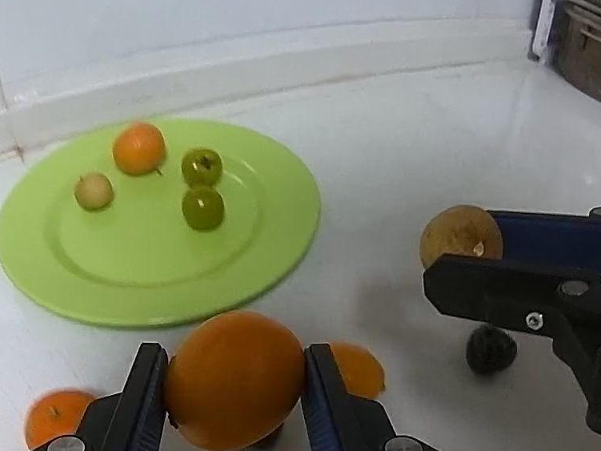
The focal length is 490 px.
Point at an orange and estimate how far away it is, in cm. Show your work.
Location: (232, 384)
Edges: (189, 440), (277, 322)
Size in pixels = √((277 − 189)² + (440 − 322)²) = 147 px
Actual size ≈ 3.3 cm
Depth = focal length × actual size / size in pixels = 490 × 3.3 / 147 = 11.0 cm
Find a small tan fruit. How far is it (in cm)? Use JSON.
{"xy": [463, 228], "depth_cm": 13.9}
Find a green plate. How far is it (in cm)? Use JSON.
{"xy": [130, 264], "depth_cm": 29.8}
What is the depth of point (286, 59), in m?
0.478
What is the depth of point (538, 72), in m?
0.588
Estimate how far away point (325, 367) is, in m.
0.104
